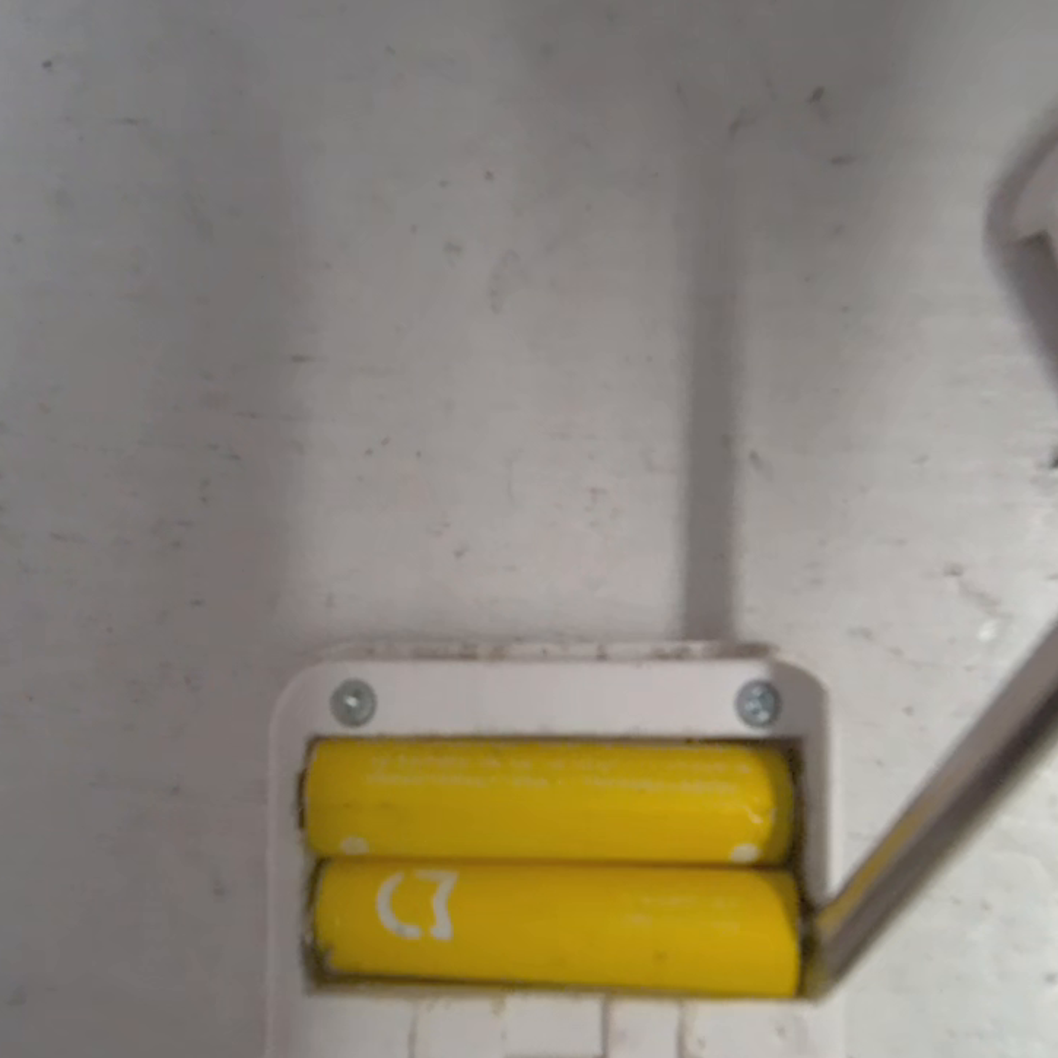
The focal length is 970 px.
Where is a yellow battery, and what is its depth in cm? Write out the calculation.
Pixel: (530, 924)
Endpoints: (311, 920), (798, 934)
Apparent size = sqrt((798 - 311)^2 + (934 - 920)^2) = 487 px
True size ≈ 4.2 cm
Distance = focal length * true size / apparent size = 970 * 4.2 / 487 = 8.4 cm
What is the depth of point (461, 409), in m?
0.104
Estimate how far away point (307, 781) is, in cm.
8.8
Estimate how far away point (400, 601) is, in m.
0.105
